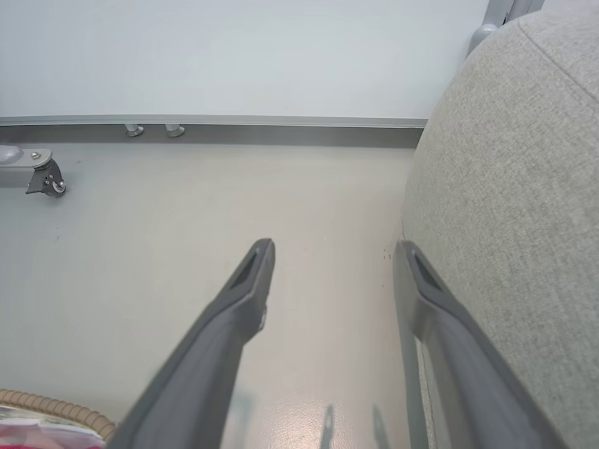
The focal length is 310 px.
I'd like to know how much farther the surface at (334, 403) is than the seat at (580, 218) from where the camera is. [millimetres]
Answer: 237 millimeters.
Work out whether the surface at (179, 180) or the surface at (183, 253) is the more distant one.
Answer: The surface at (179, 180).
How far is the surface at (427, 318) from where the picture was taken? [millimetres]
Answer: 78 millimeters.
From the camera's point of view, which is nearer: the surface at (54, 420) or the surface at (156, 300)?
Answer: The surface at (54, 420).
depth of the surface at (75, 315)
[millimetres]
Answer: 466 millimeters.
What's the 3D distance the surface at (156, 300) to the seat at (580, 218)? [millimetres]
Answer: 499 millimeters.
